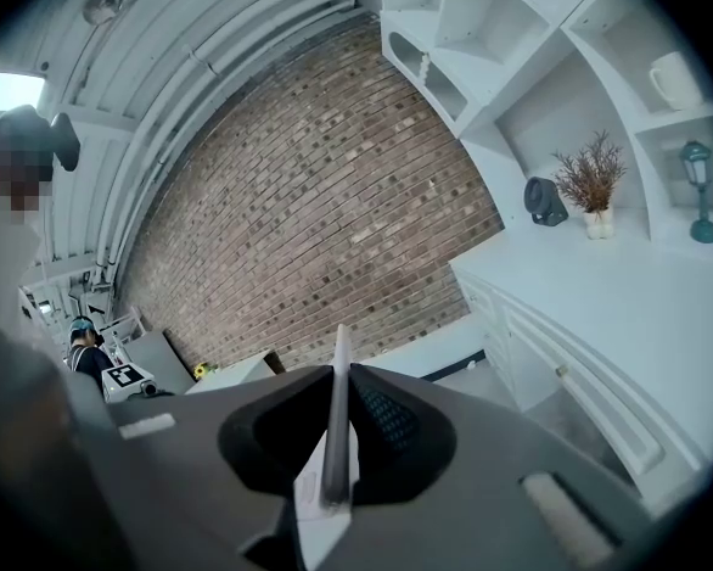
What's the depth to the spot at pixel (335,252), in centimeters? 105.9
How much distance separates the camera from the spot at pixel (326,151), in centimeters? 89.9
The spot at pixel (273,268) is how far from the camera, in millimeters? 1133
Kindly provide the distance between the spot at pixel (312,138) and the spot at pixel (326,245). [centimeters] 65.3
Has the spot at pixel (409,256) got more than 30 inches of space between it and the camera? Yes.
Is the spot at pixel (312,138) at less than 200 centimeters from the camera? Yes.
